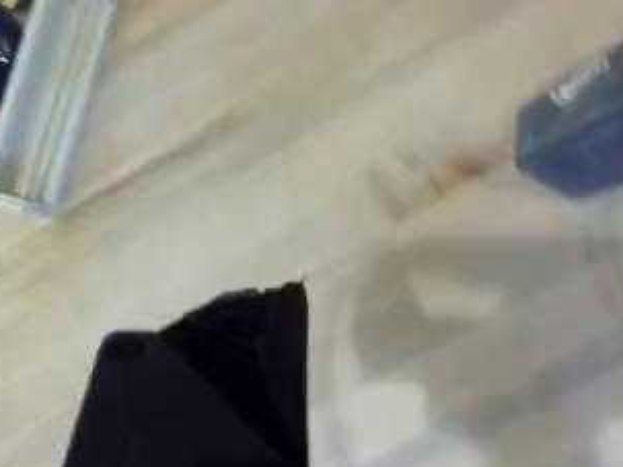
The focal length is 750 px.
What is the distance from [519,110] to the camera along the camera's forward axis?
52.1 centimetres

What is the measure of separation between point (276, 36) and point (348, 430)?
0.295 metres

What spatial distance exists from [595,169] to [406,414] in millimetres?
206

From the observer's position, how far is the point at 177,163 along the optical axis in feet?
1.878

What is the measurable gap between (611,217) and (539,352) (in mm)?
103

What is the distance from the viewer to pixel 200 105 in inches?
22.54

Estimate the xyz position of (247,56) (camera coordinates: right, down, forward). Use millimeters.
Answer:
(-48, -134, 568)

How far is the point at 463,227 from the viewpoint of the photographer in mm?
523

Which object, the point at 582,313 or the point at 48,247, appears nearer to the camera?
the point at 582,313

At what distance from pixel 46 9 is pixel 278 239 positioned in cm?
24.5

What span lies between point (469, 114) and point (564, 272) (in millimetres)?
127

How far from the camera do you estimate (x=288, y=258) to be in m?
0.547

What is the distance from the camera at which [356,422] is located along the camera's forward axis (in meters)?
0.526

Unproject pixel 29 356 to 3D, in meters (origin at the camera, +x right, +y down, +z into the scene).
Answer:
(-0.221, 0.097, 0.584)

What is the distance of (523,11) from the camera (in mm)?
528

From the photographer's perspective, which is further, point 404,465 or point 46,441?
point 46,441

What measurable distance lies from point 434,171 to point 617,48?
0.140 meters

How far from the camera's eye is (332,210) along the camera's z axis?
21.41 inches

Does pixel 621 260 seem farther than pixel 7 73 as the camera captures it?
No

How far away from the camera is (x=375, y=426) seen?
20.60 inches

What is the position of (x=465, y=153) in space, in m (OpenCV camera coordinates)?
(0.108, -0.056, 0.527)
